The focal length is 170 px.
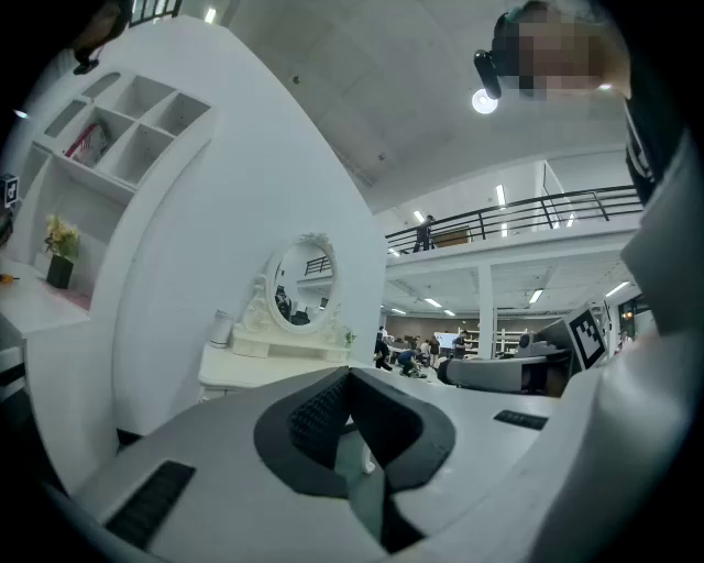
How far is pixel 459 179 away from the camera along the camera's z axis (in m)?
3.643

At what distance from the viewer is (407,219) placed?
578.1 cm

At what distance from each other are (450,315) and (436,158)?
241.97 inches

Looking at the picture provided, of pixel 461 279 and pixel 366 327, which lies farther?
pixel 461 279

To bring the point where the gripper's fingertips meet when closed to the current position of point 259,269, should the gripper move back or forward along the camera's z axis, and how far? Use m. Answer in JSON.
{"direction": "forward", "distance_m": 0.808}

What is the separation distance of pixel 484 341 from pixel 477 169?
4175 mm

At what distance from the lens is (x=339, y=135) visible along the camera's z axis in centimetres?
382.6

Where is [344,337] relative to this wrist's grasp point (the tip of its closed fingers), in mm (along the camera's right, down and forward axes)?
(-64, 390, 1141)

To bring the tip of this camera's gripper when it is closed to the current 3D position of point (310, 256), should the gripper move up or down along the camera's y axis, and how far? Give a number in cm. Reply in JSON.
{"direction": "up", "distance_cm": 22.7}

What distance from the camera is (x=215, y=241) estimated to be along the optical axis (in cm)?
74.5

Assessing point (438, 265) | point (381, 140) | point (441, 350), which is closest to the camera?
point (438, 265)

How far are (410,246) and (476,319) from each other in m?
4.929

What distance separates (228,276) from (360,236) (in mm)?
1172

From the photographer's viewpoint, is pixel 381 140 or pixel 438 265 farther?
pixel 381 140

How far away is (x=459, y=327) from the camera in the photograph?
6518 millimetres

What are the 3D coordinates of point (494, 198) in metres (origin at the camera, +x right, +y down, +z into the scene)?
(4.609, -2.662, 4.052)

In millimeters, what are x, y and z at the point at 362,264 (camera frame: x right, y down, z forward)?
(99, -153, 1566)

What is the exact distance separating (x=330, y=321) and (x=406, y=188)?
4921mm

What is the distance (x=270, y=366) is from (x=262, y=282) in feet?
1.516

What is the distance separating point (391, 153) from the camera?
13.500ft

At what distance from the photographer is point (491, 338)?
2071 mm

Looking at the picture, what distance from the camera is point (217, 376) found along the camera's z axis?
15.54 inches

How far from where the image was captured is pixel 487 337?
6.958 feet

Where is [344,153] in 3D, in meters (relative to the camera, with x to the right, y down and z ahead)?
(-0.218, -3.870, 4.304)

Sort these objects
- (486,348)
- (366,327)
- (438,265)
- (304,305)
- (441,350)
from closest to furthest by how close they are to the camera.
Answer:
(304,305) → (366,327) → (486,348) → (438,265) → (441,350)

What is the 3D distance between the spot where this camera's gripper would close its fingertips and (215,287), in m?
0.967

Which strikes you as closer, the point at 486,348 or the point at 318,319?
the point at 318,319
